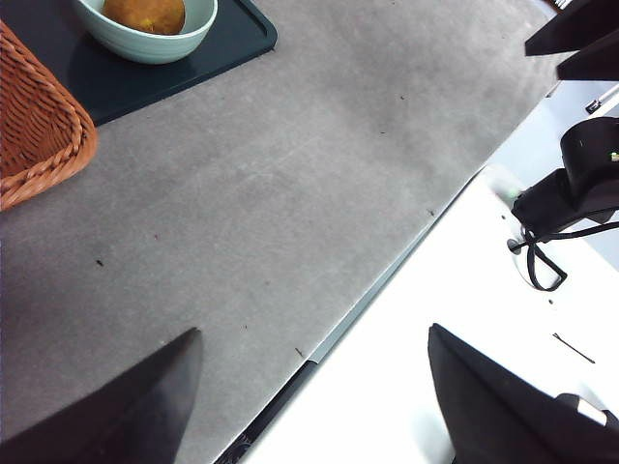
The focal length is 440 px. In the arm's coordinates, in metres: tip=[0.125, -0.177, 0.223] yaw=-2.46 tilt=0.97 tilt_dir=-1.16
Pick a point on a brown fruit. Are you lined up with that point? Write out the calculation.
Brown fruit: pixel (146, 14)
Where the gripper would land if it went straight down: (205, 438)
Error right in the picture ≈ -0.098 m
Error up in the picture ≈ 0.310 m
Picture right, in the arm's axes = (cos(yaw), sin(yaw)) = (cos(-2.46), sin(-2.46)) = (-0.777, -0.630)
Picture up, in the arm's axes = (-sin(yaw), cos(yaw)) = (0.630, -0.777)
Move = error right × picture right + error up × picture up = -0.098 × (-0.777, -0.630) + 0.310 × (0.630, -0.777) = (0.271, -0.179) m
New position = tip + move = (0.125, -0.177) + (0.271, -0.179) = (0.396, -0.356) m
Distance to move = √(0.271² + (-0.179)²) = 0.325 m
Lined up (within 0.02 m)? 0.325 ≥ 0.02, so no
